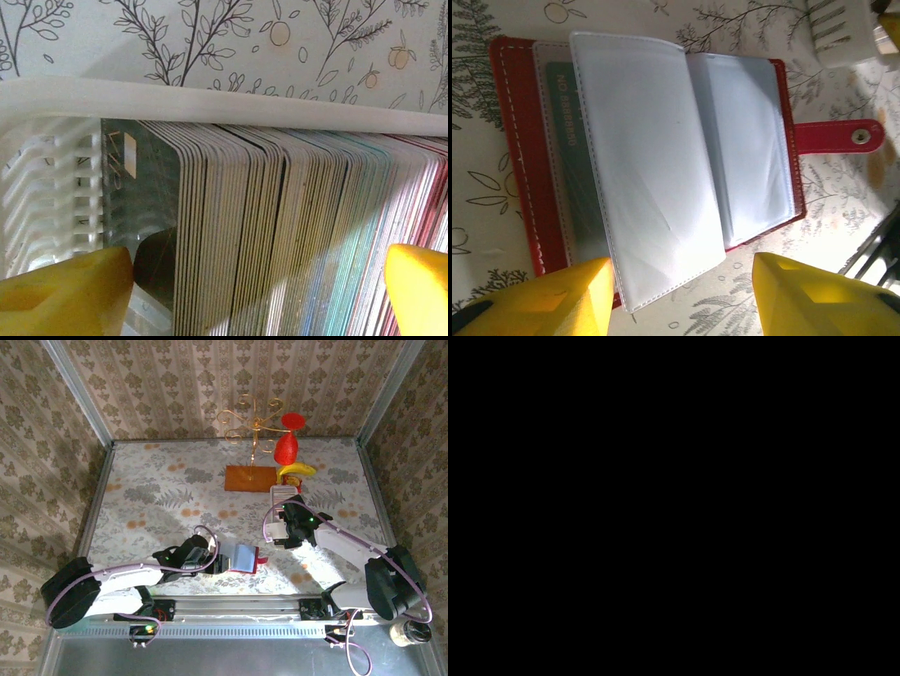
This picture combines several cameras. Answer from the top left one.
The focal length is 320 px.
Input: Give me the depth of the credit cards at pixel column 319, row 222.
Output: 8.4 centimeters.
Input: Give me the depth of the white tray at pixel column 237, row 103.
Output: 8.0 centimeters.
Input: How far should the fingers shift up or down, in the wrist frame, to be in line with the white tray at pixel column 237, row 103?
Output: Up by 4.6 centimeters.
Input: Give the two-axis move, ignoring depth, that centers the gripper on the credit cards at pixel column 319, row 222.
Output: Right by 1.5 centimeters, up by 1.7 centimeters.
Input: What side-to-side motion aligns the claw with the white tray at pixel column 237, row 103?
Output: Left by 0.6 centimeters.
